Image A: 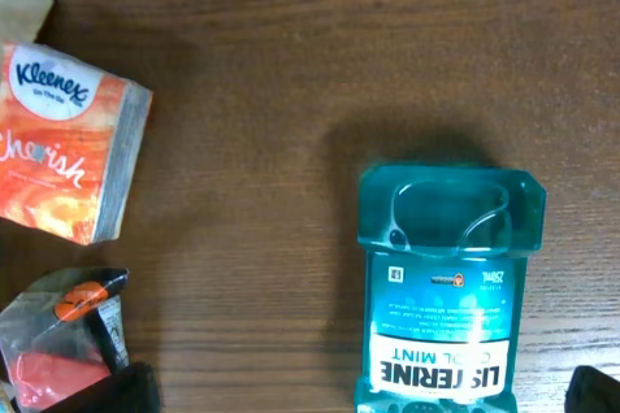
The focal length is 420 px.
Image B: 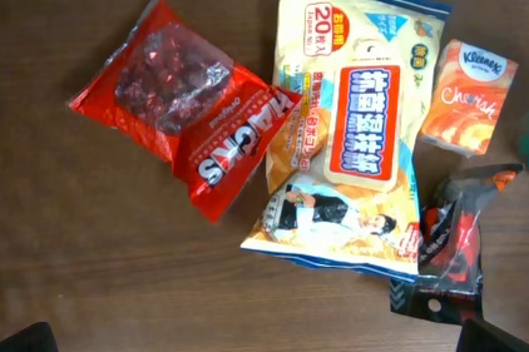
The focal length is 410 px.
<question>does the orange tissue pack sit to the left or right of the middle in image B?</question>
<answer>right</answer>
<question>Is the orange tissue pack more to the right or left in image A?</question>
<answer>left</answer>
